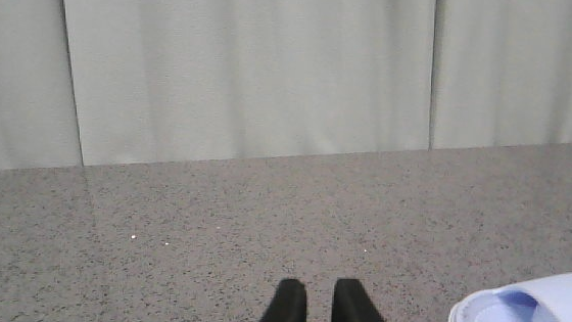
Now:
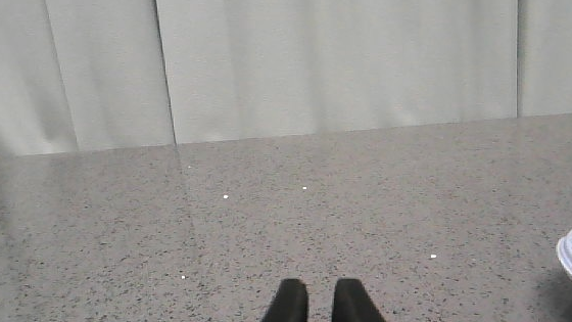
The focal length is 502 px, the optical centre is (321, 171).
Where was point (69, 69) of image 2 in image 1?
out of view
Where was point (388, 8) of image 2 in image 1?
[310, 39]
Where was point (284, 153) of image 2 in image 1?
[200, 183]
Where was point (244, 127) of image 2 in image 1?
[159, 150]
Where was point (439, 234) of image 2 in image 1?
hidden
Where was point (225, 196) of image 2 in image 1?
[132, 236]
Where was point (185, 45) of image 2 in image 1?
[95, 65]
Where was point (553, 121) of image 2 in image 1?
[460, 155]
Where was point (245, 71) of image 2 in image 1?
[161, 94]
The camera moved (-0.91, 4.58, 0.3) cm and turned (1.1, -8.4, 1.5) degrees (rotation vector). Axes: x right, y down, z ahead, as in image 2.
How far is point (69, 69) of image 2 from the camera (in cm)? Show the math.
Same point in image 1: out of view, so can't triangulate
Depth ≈ 58.9 cm
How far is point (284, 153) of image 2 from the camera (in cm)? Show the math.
Same point in image 1: (200, 183)
Lens distortion: small
With the camera's turn undone = (200, 183) rotated by (-1.1, 8.4, -1.5) degrees = (276, 194)
Parallax in y = 194 − 153 = 41 px
Pixels from centre = 194 − 171 = 23 px
Depth = (focal length × move down − pixels from centre × move ahead) ÷ parallax = (502 × 4.58 − 23 × 0.3) ÷ 41 = (2299.16 − 6.9) ÷ 41 = 2292.26 ÷ 41 = 55.9 cm
